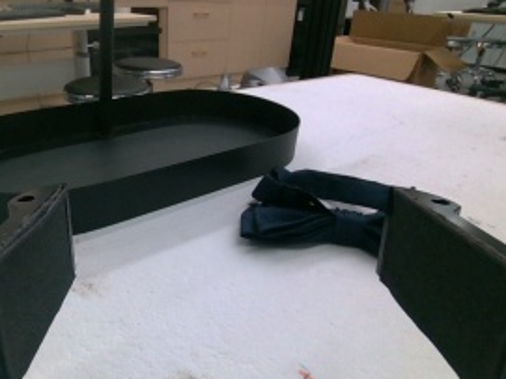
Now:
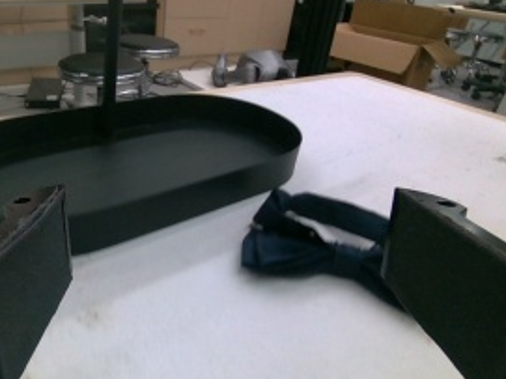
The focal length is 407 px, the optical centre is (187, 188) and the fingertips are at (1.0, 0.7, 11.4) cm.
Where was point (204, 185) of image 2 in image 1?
[200, 164]
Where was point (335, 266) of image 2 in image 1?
[337, 232]
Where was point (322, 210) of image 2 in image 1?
[322, 184]
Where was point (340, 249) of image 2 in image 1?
[342, 214]
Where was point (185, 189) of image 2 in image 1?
[181, 167]
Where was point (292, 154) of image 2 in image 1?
[290, 135]
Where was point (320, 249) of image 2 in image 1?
[321, 215]
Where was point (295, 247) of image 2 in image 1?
[295, 215]
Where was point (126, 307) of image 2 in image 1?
[121, 277]
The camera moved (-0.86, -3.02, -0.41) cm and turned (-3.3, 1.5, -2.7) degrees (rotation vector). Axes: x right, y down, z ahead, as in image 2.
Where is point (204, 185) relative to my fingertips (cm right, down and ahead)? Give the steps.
In image 1: (200, 164)
Lens distortion: small
Corrected for the turn = (200, 164) rotated by (3.3, -1.5, 2.7) degrees = (191, 141)
Shift in y = 141 - 185 = -44 px
Pixels from centre = 141 - 188 = -47 px
Depth = (focal length * move down - pixels from centre * move ahead) / shift = (407 * (-3.02) - (-47) * (-0.41)) / (-44) = (-1229.14 - 19.27) / (-44) = -1248.41 / (-44) = 28.4 cm
Right of the camera = (x - centre x) * depth / focal length = (204 - 187) * 28.4 / 407 = 1.2 cm
Down from the camera = (y - centre y) * depth / focal length = (185 - 188) * 28.4 / 407 = -0.2 cm
From the fingertips = (right, down, depth) - fingertips = (1.2, -0.2, 28.4) - (1.0, 0.7, 11.4) = (0.2, -0.9, 17.0) cm
If I closed now, would that point be between the fingertips? no
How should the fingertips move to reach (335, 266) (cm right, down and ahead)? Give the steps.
In image 1: (337, 232)
Lens distortion: small
Corrected for the turn = (337, 232) rotated by (3.3, -1.5, 2.7) degrees = (323, 215)
Shift in y = 215 - 266 = -51 px
Pixels from centre = 215 - 188 = 27 px
Depth = (focal length * move down - pixels from centre * move ahead) / shift = (407 * (-3.02) - 27 * (-0.41)) / (-51) = (-1229.14 - (-11.07)) / (-51) = -1218.07 / (-51) = 23.9 cm
Right of the camera = (x - centre x) * depth / focal length = (335 - 187) * 23.9 / 407 = 8.7 cm
Down from the camera = (y - centre y) * depth / focal length = (266 - 188) * 23.9 / 407 = 4.6 cm
From the fingertips = (right, down, depth) - fingertips = (8.7, 4.6, 23.9) - (1.0, 0.7, 11.4) = (7.7, 3.9, 12.5) cm
If I closed now, would that point be between the fingertips? no
